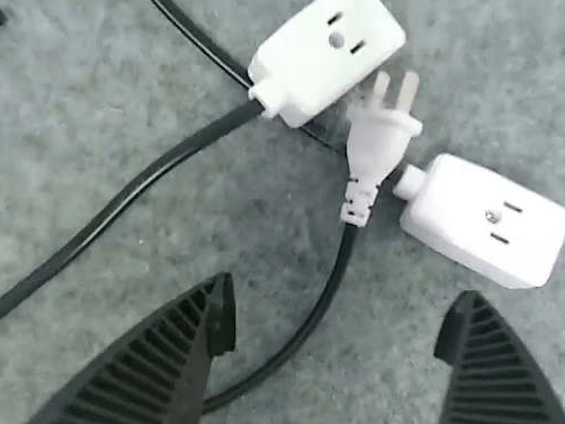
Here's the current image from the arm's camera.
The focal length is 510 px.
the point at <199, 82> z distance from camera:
17.9 centimeters
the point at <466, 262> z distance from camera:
17.8 centimeters
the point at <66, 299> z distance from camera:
16.0 centimeters
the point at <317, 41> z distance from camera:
16.8 centimeters
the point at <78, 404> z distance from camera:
8.4 centimeters
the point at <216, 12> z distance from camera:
18.5 centimeters
